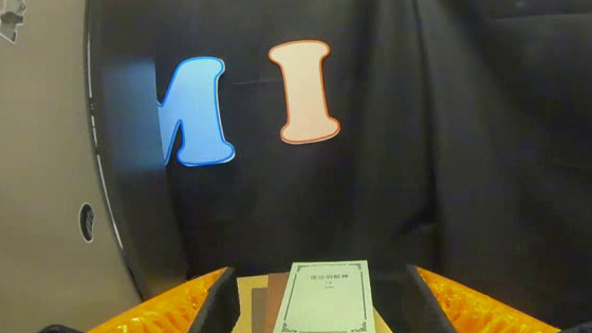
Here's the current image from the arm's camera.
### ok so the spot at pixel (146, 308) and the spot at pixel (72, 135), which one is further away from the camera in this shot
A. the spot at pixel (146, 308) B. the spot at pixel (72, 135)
B

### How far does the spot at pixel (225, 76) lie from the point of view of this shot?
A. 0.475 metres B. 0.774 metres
B

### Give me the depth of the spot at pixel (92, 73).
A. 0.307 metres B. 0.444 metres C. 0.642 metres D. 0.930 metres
A

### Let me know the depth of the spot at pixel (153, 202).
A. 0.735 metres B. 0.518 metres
B

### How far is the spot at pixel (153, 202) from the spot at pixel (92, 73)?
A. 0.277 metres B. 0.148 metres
A

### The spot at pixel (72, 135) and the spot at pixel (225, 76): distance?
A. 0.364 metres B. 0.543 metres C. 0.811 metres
B

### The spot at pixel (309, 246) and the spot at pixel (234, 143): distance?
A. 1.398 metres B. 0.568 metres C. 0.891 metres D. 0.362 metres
D

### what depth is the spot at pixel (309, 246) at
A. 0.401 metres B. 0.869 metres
B

